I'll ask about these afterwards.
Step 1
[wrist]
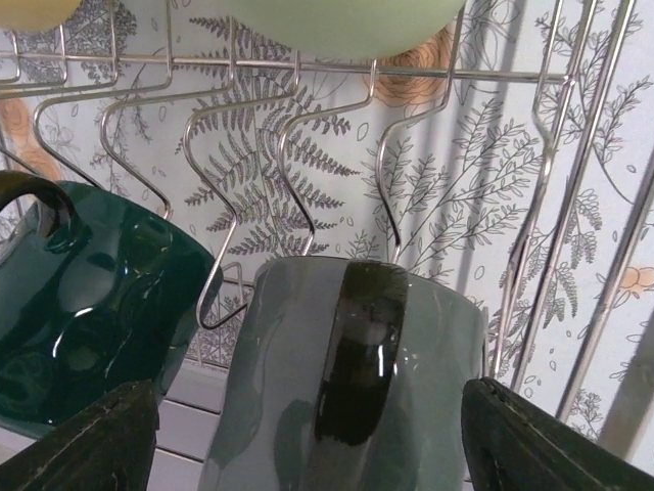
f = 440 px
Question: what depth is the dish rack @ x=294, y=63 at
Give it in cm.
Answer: 20.6

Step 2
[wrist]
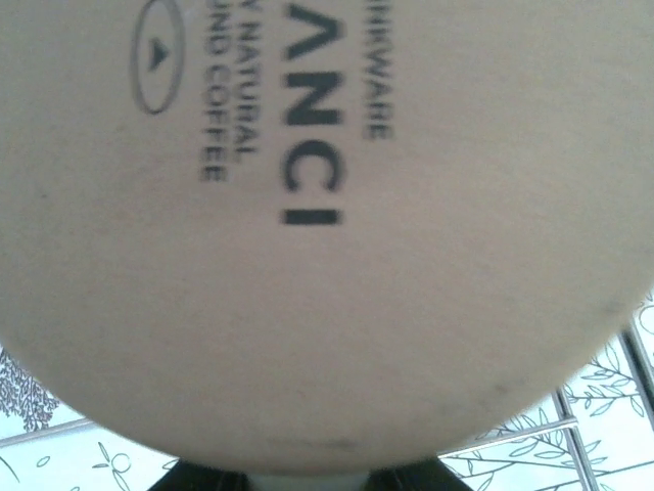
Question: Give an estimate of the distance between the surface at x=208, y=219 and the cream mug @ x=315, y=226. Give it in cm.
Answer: 1.3

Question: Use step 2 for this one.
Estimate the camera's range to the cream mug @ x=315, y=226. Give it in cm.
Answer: 5.1

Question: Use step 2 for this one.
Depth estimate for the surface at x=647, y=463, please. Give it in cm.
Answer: 13.8

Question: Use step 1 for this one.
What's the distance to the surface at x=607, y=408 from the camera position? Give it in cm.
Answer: 23.3

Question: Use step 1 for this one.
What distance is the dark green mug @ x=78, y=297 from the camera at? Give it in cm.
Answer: 14.8

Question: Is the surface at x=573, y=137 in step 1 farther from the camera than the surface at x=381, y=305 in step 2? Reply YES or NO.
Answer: YES

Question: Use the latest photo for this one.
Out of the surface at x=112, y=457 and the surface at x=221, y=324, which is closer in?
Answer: surface at x=221, y=324

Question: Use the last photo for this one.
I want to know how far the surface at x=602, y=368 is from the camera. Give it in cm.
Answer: 14.2

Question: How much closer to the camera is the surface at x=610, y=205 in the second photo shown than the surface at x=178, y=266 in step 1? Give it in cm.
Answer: 11.8

